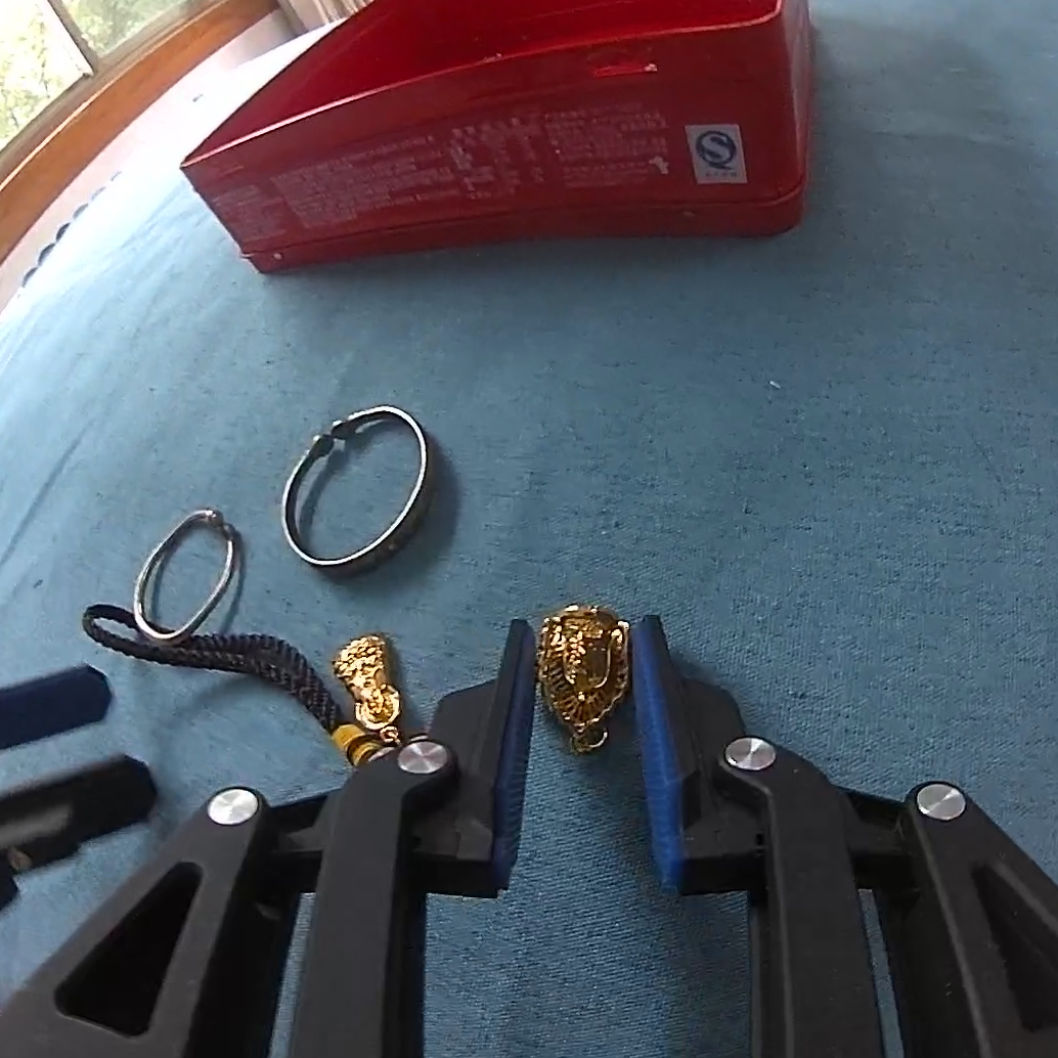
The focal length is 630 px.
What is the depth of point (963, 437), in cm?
12.7
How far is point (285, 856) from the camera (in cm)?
6.4
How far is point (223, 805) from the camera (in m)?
0.064
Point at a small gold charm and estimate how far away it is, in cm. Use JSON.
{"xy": [580, 640], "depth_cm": 12.3}
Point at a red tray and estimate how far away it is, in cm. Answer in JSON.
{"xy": [609, 81], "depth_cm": 14.4}
